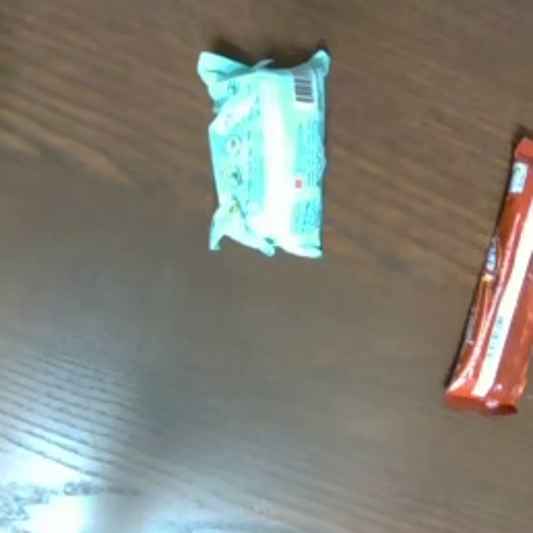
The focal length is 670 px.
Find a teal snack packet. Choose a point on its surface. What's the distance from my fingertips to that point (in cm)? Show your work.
Where the fingertips would meet: pixel (267, 510), depth ≈ 9.5 cm
Teal snack packet: pixel (269, 100), depth ≈ 38.4 cm
Forward = object depth - fingertip depth = 38.4 - 9.5 = 28.9 cm
Right of the fingertips ≈ -0.2 cm
Down from the fingertips ≈ -13.3 cm
Distance = √(forward² + right² + down²) = √(28.9² + (-0.2)² + (-13.3)²) = 31.8 cm
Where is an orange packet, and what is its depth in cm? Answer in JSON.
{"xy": [527, 251], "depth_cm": 44.0}
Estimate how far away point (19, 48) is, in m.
0.408
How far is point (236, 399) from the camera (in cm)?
43.0
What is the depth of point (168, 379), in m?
0.425
